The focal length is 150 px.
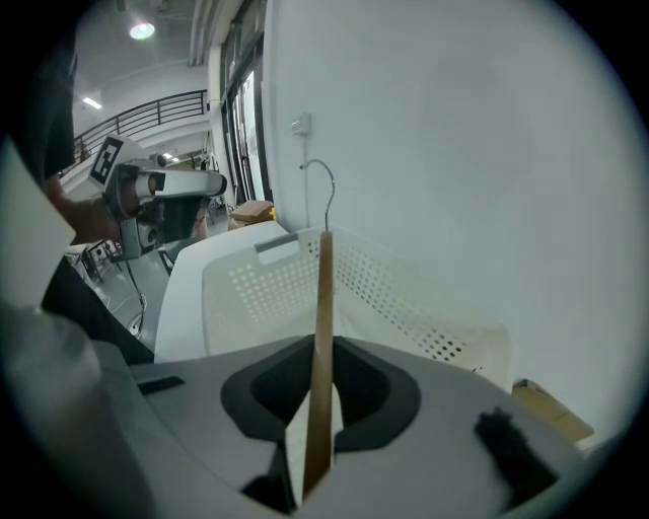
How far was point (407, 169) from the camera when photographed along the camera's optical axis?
1.016ft

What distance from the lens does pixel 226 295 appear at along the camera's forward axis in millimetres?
234

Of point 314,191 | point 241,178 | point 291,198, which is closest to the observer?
point 314,191

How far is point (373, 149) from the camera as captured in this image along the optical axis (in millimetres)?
351

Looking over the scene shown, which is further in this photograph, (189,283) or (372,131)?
(189,283)

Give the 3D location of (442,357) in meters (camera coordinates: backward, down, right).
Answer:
(-0.185, 0.159, 0.190)

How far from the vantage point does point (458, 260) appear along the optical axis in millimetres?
292

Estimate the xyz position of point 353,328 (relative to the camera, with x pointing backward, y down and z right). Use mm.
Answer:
(-333, 162, 65)

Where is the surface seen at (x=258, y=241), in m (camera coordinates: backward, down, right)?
(-0.688, -0.083, -0.319)

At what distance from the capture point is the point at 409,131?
0.261m

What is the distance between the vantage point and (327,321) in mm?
108

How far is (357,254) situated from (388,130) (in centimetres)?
32.6

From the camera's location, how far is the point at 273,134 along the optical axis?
0.679 meters

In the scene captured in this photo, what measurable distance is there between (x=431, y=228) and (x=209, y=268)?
462 mm

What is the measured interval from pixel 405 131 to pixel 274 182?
804 mm

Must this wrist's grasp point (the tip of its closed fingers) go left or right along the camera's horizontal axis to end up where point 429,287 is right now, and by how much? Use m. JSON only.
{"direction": "right", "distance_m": 0.156}

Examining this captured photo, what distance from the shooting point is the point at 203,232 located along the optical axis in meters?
1.019

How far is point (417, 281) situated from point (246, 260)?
27.7 cm

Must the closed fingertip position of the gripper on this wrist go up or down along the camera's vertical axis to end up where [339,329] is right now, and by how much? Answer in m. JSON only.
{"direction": "down", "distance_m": 0.112}

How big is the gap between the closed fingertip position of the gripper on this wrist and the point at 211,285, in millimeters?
189

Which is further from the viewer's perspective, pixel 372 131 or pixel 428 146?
pixel 372 131

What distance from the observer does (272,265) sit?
27.8 centimetres

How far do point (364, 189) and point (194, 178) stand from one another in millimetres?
421

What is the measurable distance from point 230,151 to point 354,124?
3341mm

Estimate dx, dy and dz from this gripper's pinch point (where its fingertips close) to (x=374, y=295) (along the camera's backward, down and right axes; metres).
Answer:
(-0.178, 0.018, 0.103)

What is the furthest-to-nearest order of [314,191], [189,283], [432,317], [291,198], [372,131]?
1. [291,198]
2. [314,191]
3. [189,283]
4. [372,131]
5. [432,317]

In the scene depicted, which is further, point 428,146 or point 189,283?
point 189,283
